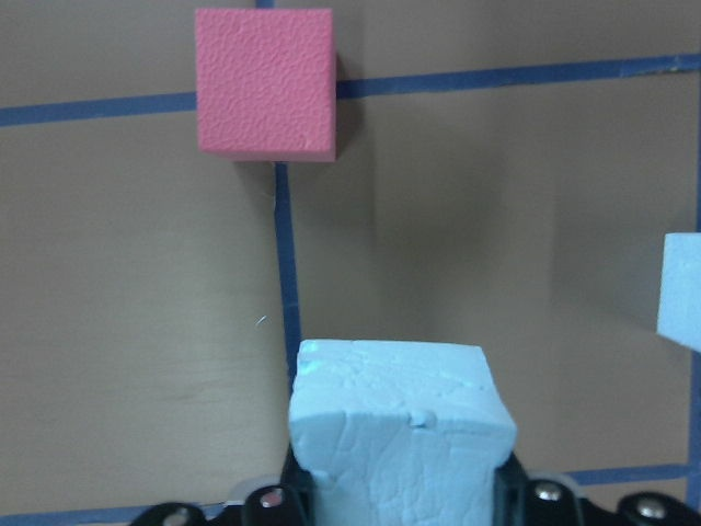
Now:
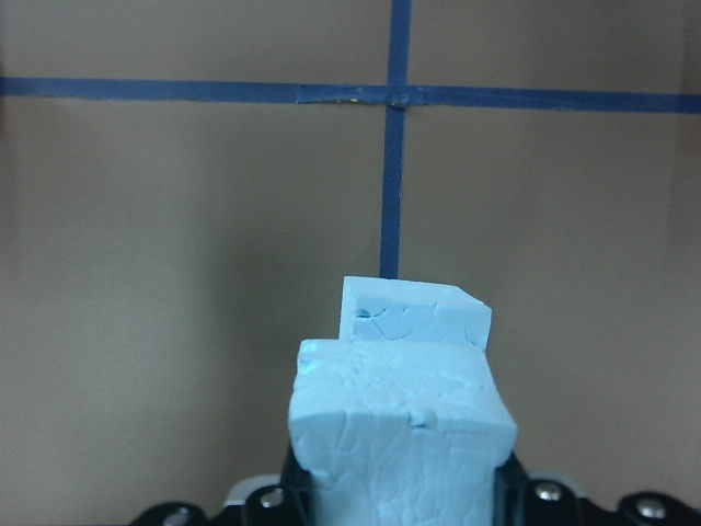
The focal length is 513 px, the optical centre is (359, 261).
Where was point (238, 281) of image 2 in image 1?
[564, 243]
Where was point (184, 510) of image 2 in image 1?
on the gripper
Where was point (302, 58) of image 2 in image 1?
[626, 36]
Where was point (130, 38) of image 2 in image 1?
[476, 34]
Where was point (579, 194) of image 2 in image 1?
out of view
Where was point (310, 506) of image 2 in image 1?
on the gripper
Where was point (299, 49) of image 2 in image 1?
[623, 29]
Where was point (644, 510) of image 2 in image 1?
on the gripper
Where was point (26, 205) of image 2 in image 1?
[381, 190]
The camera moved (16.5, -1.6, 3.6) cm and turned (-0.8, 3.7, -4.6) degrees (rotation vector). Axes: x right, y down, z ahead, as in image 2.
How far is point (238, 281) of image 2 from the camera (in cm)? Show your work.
In image 1: (564, 243)
Lens distortion: small
Without the rotation = (564, 243) rotated by (0.8, -3.7, 4.6) degrees = (528, 251)
Disparity in x = 528 − 238 = 290 px
Pixels from centre = 528 − 359 = 169 px
Depth = (focal length × move right − pixels from centre × move ahead) ÷ disparity = (513 × 16.5 − 169 × 3.6) ÷ 290 = (8464.5 − 608.4) ÷ 290 = 7856.1 ÷ 290 = 27.1 cm
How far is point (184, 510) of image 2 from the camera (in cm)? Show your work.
In image 1: it moves with the camera, so can't triangulate
Estimated depth ≈ 10.6 cm
